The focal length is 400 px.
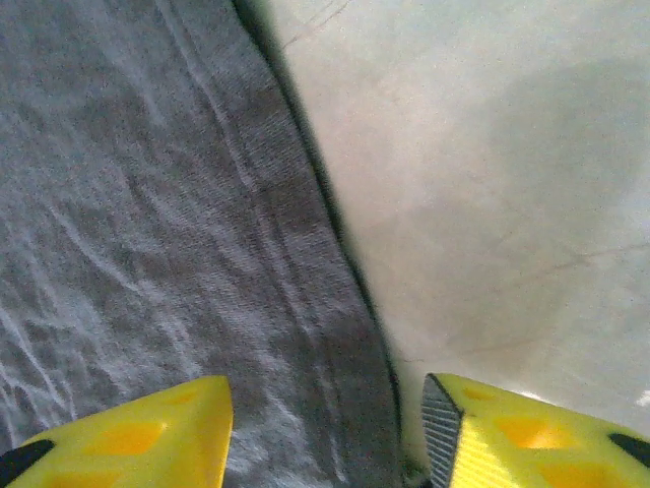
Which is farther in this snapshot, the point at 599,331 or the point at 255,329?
the point at 255,329

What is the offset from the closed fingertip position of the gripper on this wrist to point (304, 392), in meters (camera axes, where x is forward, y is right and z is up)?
(0.037, -0.007, -0.013)

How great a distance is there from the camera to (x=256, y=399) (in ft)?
0.465

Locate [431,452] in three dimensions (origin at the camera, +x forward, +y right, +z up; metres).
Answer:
(0.087, 0.024, -0.046)

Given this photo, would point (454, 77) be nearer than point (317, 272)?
Yes

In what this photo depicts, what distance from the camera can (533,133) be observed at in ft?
0.272

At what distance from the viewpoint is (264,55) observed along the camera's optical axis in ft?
0.354

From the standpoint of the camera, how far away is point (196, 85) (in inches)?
4.71

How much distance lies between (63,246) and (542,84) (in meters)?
0.188

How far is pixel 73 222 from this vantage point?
16.7 cm

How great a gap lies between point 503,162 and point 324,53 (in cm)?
5.1

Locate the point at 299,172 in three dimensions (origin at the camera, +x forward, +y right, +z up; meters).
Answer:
(0.111, -0.006, 0.020)

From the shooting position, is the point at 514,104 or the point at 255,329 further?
the point at 255,329

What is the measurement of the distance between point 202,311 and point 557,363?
0.110m

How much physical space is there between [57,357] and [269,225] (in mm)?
159

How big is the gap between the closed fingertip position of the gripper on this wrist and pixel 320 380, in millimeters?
34

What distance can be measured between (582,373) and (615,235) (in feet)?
0.107

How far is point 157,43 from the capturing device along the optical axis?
0.400 ft

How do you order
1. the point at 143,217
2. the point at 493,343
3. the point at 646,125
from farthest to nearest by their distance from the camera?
the point at 143,217 → the point at 493,343 → the point at 646,125

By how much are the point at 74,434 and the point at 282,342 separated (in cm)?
7.0

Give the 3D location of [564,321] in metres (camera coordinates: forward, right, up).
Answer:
(0.089, 0.055, -0.017)

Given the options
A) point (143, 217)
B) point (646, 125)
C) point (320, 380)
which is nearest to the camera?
point (646, 125)

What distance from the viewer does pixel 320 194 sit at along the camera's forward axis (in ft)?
0.360

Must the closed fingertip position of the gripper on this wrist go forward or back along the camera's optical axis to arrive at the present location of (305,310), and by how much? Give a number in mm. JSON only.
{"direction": "forward", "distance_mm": 28}

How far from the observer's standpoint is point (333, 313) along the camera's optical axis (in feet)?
0.382

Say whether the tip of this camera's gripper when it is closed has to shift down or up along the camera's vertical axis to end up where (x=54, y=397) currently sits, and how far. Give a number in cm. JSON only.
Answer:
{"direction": "down", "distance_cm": 4.8}

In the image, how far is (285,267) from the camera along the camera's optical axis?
12.1 centimetres
